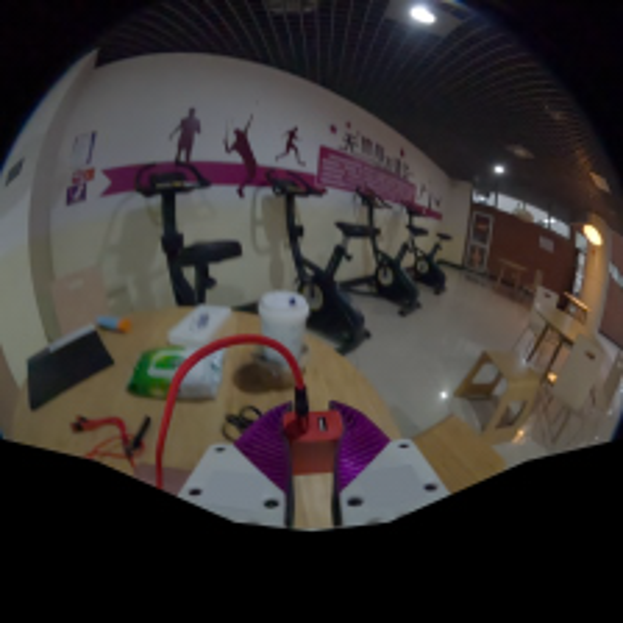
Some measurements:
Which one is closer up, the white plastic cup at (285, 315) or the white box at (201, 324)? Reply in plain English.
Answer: The white plastic cup is nearer the lens.
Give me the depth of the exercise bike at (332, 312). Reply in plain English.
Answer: Approximately 2166 millimeters.
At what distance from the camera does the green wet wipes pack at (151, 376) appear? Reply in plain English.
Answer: The depth is 364 millimeters.
